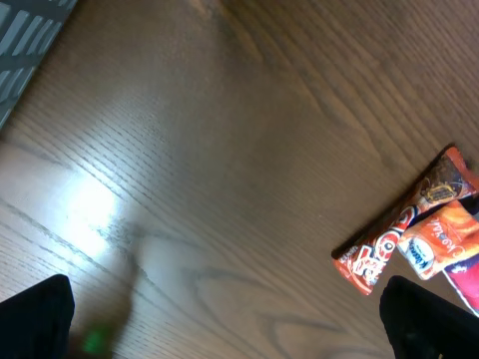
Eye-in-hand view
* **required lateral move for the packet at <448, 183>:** right
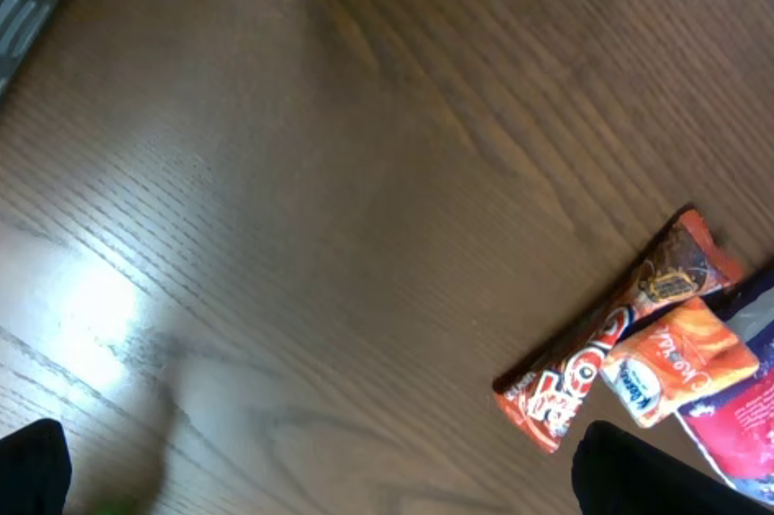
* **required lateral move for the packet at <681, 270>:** right
